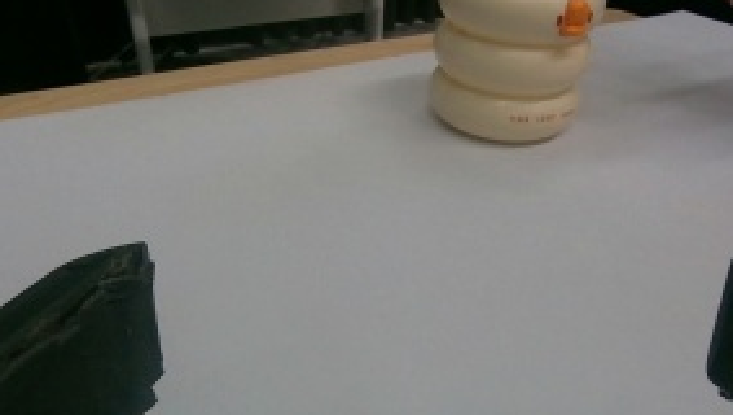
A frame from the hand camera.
sensor-to-point at (682,255) distance = 282 millimetres
the point at (244,208) distance from the point at (488,40) = 177 millimetres
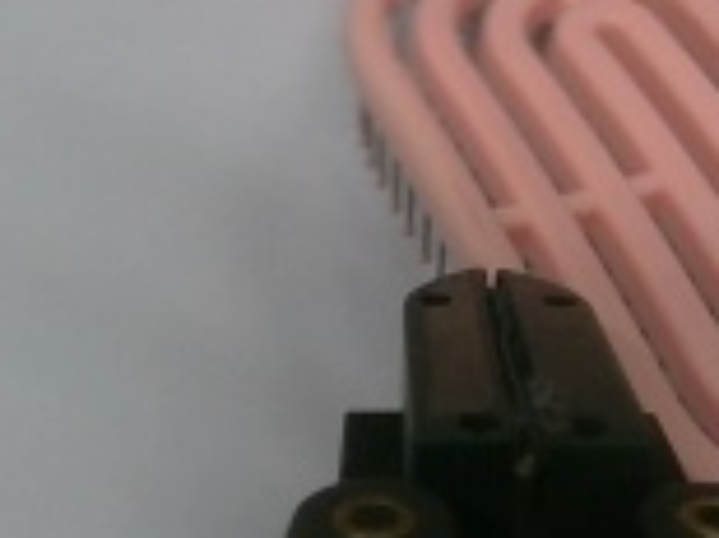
sensor-to-point at (313,53) distance = 177 millimetres
the point at (234,127) distance from the point at (545,415) = 107 millimetres
